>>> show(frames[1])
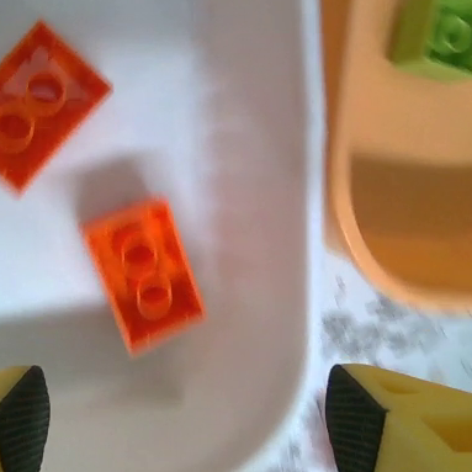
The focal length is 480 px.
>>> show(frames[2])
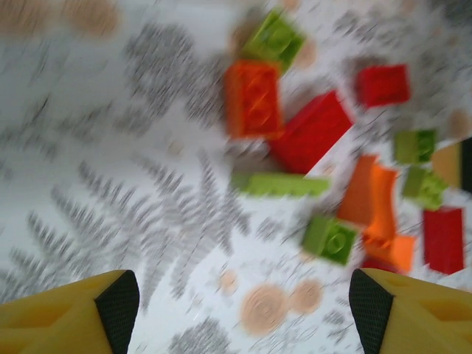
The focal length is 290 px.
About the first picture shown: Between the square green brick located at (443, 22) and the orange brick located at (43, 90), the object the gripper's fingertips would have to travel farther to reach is the square green brick.
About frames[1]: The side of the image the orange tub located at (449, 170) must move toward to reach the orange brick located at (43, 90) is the left.
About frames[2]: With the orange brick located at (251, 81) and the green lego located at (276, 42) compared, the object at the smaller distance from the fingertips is the orange brick.
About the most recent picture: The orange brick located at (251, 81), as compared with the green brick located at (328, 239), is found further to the left in the image.
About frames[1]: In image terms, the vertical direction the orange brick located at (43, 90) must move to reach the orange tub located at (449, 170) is down.
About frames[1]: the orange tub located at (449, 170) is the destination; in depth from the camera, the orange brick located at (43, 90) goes farther
